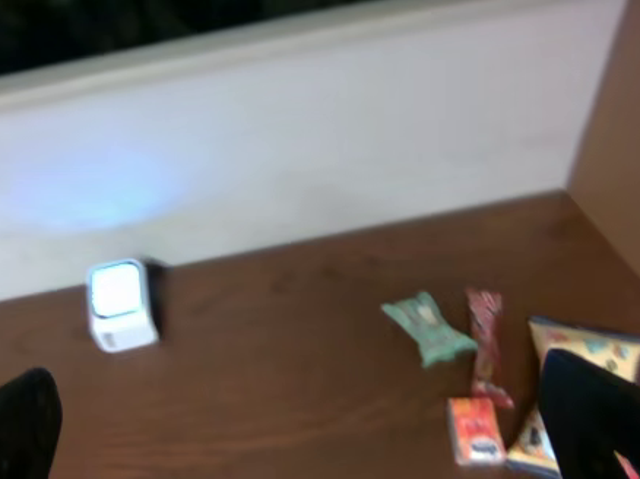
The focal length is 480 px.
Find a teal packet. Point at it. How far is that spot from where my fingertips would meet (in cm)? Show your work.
Where the fingertips would meet: pixel (285, 399), depth ≈ 9.5 cm
Teal packet: pixel (415, 313), depth ≈ 68.8 cm
Forward = object depth - fingertip depth = 68.8 - 9.5 = 59.3 cm
Right of the fingertips ≈ 18.8 cm
Down from the fingertips ≈ 9.2 cm
Straight-line distance = √(forward² + right² + down²) = √(59.3² + 18.8² + 9.2²) = 62.9 cm
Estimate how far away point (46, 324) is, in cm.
81.6
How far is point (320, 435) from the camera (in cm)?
62.3
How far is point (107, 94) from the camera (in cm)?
61.3
